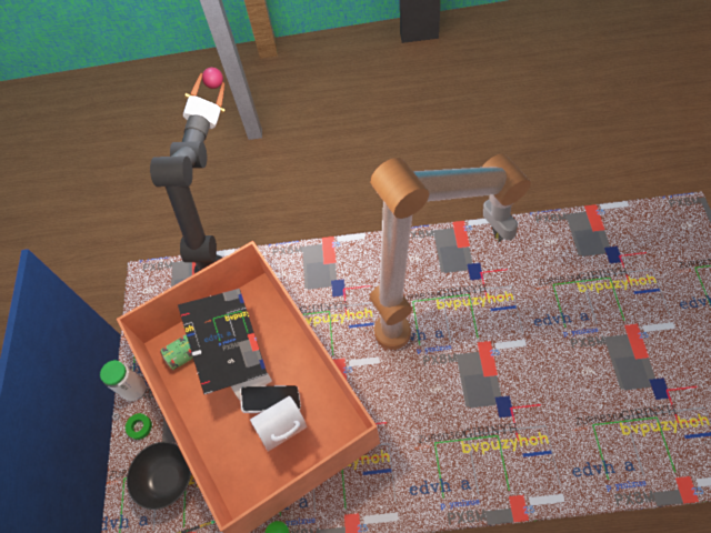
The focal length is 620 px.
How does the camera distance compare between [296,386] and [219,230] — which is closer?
[296,386]

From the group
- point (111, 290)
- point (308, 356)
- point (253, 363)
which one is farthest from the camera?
point (111, 290)

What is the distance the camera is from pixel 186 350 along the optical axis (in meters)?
1.635

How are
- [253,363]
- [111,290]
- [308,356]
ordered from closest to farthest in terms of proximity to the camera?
[253,363], [308,356], [111,290]

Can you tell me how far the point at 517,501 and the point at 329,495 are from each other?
446 millimetres

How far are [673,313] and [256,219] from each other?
1831 millimetres

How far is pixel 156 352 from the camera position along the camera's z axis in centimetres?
170.4

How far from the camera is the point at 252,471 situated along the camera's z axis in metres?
1.530

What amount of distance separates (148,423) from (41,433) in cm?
36.9

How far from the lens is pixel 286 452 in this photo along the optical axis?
60.84 inches

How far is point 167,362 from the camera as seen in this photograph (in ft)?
5.328

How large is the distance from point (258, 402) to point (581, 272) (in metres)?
0.950

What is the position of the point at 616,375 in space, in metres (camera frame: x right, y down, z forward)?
(0.666, 0.280, 1.576)

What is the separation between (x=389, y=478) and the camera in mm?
1499

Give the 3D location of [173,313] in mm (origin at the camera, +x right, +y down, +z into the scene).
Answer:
(-499, 130, 1692)

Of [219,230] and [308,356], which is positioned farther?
[219,230]

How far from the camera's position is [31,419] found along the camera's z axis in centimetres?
168.1

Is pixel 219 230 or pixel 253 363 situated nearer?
pixel 253 363

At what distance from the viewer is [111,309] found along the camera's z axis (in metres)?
2.704

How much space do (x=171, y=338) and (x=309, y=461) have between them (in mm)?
526

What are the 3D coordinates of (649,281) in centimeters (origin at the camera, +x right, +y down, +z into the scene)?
(80.8, 4.1, 169.4)

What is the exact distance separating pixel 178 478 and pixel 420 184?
3.215ft

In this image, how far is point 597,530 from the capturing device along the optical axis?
2.135 meters
